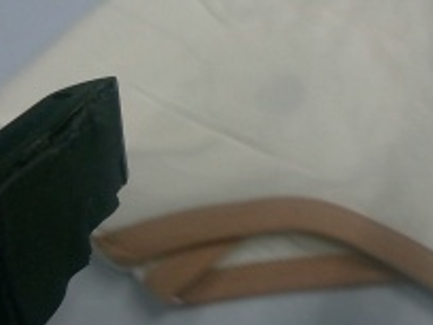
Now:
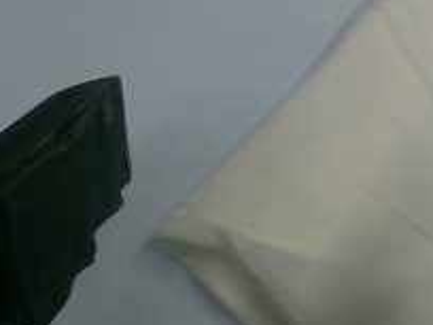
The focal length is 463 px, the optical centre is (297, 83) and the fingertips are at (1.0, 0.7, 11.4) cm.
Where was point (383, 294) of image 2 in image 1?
[161, 165]
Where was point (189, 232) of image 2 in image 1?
out of view
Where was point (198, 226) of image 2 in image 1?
out of view
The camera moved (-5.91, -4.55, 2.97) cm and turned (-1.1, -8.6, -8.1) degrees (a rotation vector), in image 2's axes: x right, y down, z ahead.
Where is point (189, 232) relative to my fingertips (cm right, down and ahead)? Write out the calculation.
Match in image 1: out of view, so can't triangulate
Depth by eye ≈ 15.4 cm
Right of the camera = (x - centre x) · depth / focal length = (189 - 297) · 15.4 / 463 = -3.6 cm
Down from the camera = (y - centre y) · depth / focal length = (232 - 83) · 15.4 / 463 = 5.0 cm
From the fingertips = (right, down, depth) - fingertips = (-3.6, 5.0, 15.4) - (1.0, 0.7, 11.4) = (-4.6, 4.3, 4.0) cm
Would the fingertips close on that exact spot? no
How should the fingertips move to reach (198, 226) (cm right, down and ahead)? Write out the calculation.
Match in image 1: out of view, so can't triangulate
Depth by eye ≈ 15.5 cm
Right of the camera = (x - centre x) · depth / focal length = (198 - 297) · 15.5 / 463 = -3.3 cm
Down from the camera = (y - centre y) · depth / focal length = (226 - 83) · 15.5 / 463 = 4.8 cm
From the fingertips = (right, down, depth) - fingertips = (-3.3, 4.8, 15.5) - (1.0, 0.7, 11.4) = (-4.3, 4.1, 4.1) cm
Would the fingertips close on that exact spot? no
